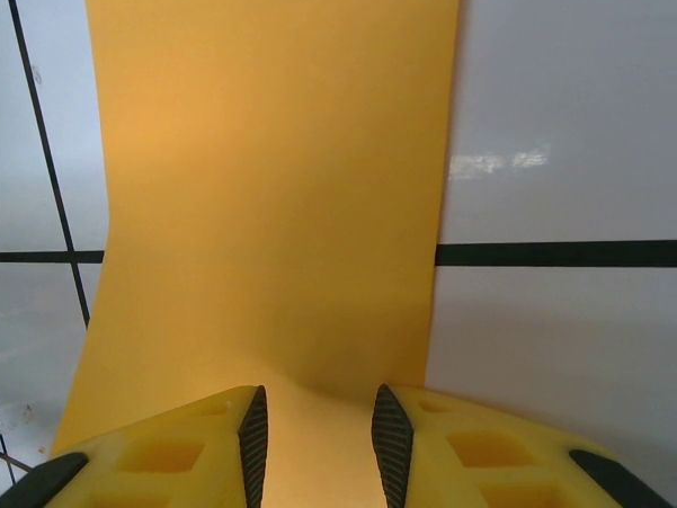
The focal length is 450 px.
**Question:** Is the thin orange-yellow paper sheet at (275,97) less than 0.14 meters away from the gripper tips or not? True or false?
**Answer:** true

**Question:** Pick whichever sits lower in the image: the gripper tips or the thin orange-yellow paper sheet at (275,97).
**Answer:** the gripper tips

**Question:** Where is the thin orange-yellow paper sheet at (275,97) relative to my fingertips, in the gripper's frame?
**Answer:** left 0.010 meters, up 0.058 meters, forward 0.025 meters

